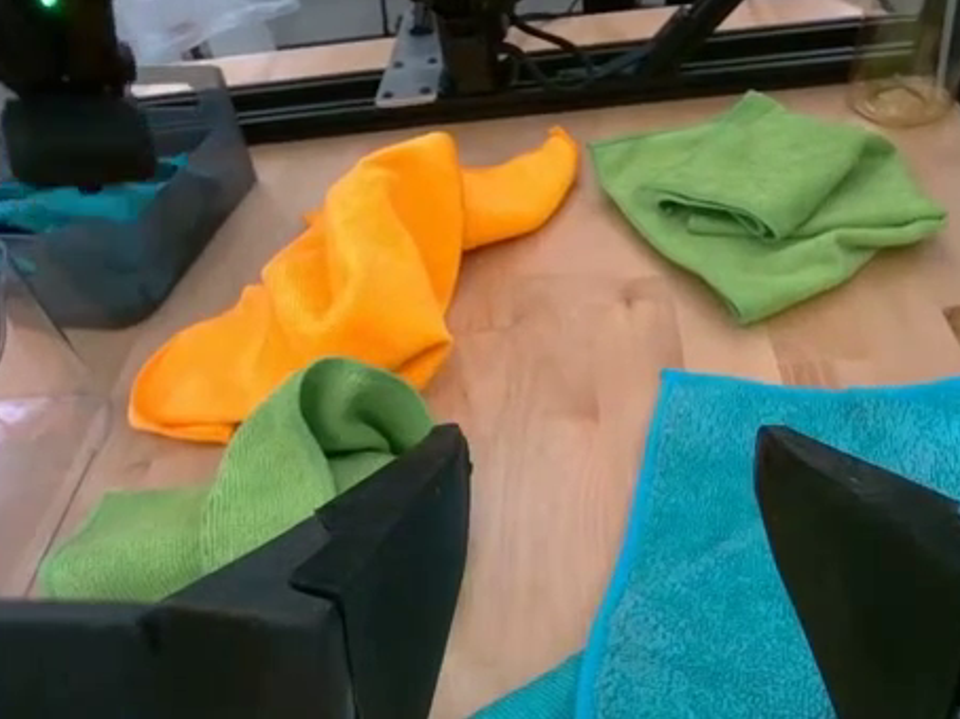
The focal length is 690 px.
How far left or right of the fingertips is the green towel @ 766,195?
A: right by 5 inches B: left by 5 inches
A
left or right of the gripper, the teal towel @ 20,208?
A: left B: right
A
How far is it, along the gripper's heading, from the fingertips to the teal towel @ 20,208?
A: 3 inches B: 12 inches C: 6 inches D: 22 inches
B
